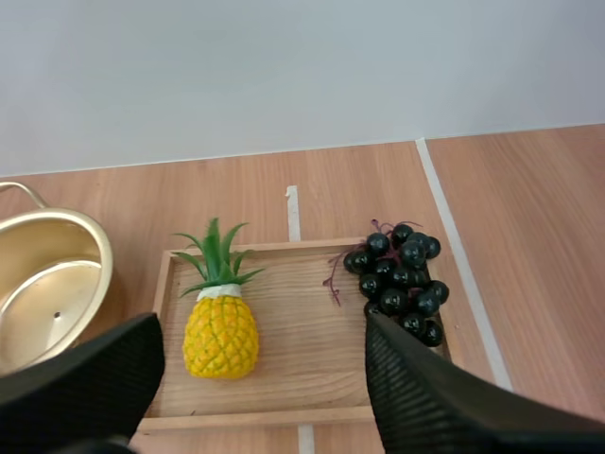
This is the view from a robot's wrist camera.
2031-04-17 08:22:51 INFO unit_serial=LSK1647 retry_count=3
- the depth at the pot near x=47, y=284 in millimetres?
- 374 mm.
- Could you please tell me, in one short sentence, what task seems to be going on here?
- The robot seems to be sorting or moving fruit-like items to or from a wooden tray.
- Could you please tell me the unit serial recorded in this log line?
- LSK1647
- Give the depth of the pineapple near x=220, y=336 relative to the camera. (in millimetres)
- 274 mm.
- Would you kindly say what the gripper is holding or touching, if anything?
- Nothing, as far as I can see
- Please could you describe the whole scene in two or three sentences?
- A shallow wooden tray sits on a wooden surface marked with pale strips, holding a yellow pineapple with green leaves and a bunch of dark grapes. A gold-coloured pot is partly visible on the left, and a pale wall stands behind. Two dark gripper fingers reach in from the bottom of the view.
